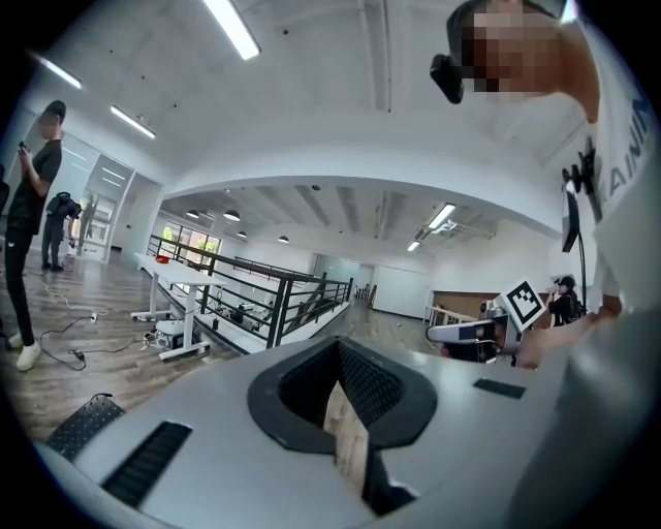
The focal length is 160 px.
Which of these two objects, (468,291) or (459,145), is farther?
(468,291)

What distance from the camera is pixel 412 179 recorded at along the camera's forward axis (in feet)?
4.481

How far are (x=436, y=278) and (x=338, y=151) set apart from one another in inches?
230.74

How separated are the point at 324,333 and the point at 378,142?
3102mm

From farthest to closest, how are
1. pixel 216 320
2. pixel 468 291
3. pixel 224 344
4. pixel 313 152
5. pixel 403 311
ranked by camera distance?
1. pixel 403 311
2. pixel 468 291
3. pixel 313 152
4. pixel 224 344
5. pixel 216 320

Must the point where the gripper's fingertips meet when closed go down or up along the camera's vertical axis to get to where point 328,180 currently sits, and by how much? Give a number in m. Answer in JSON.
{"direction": "up", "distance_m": 0.998}

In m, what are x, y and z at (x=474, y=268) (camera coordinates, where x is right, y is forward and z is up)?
(3.936, 3.498, -0.159)

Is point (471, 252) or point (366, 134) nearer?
point (366, 134)

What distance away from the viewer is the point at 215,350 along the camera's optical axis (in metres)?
1.281

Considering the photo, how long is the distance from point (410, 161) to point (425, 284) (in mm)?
5305

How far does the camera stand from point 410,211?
415.9cm

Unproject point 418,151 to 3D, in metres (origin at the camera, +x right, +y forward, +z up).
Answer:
(0.937, 1.384, 1.229)

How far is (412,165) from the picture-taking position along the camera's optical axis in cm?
138.3

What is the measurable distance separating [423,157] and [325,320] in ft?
11.107

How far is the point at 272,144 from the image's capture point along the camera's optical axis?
75.98 inches

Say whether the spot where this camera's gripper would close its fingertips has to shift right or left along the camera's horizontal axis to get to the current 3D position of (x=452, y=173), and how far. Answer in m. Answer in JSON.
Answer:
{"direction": "right", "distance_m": 1.239}

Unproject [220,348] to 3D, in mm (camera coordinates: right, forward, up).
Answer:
(-1239, 1358, -945)

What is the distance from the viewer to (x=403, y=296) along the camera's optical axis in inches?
221.53

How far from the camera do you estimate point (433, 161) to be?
133.3 cm

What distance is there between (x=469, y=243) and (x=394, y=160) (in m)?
4.298

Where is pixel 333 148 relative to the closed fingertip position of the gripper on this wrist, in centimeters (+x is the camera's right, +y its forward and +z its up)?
(-1.7, 153.3, 143.7)

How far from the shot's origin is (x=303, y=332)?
7.841 feet

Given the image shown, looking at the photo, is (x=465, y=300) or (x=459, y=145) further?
(x=465, y=300)

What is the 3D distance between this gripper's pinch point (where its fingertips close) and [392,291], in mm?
6150

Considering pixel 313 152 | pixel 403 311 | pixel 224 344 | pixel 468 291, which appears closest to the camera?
pixel 224 344

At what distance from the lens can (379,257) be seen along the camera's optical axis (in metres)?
5.983

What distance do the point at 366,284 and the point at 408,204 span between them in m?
3.226
